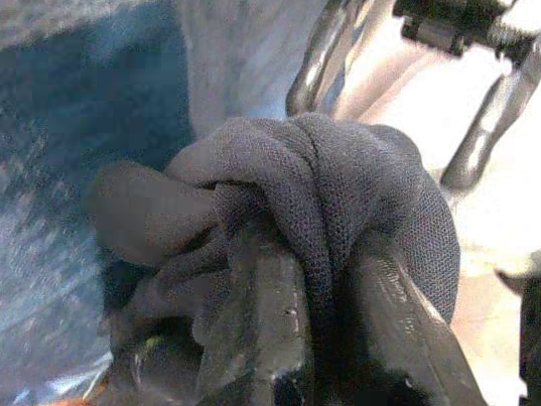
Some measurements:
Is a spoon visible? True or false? False
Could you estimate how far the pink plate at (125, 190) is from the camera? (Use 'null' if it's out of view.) null
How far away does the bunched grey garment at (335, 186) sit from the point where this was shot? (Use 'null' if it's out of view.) 0.076 meters
